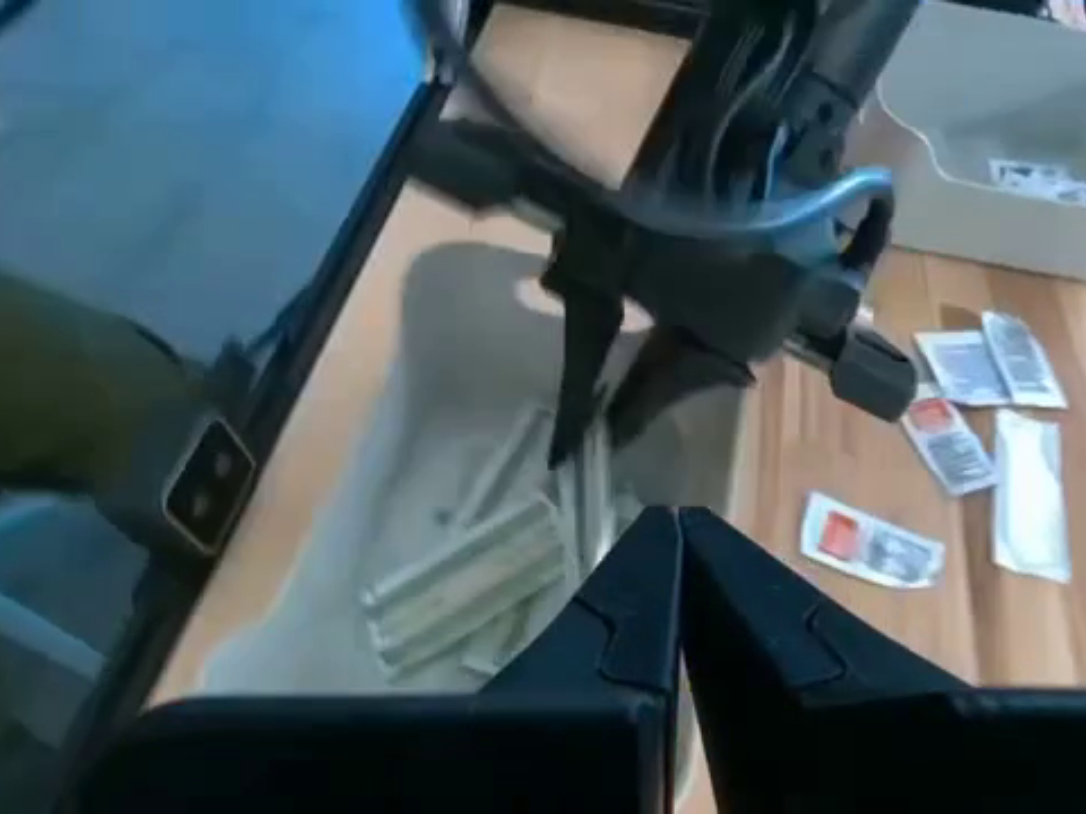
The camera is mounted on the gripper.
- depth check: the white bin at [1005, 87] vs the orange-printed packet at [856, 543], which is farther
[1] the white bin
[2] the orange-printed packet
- 1
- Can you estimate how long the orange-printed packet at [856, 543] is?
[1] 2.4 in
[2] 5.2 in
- 1
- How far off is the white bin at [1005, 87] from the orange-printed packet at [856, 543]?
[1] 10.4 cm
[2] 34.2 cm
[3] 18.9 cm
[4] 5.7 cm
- 2
